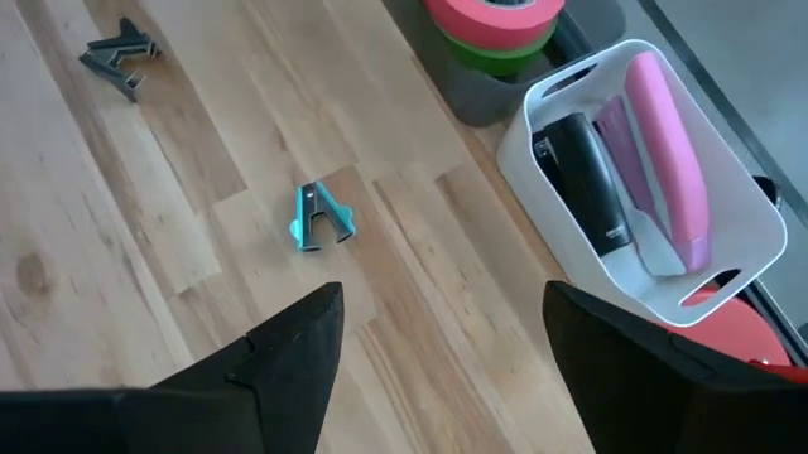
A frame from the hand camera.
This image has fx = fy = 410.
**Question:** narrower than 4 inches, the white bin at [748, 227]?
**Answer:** nope

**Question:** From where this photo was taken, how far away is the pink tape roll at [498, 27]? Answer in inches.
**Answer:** Its depth is about 11.9 inches.

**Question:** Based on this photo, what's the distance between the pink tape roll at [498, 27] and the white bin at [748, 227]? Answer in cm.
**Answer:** About 24.7 centimeters.

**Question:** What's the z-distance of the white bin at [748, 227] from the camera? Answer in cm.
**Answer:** 31.4 centimeters or so.

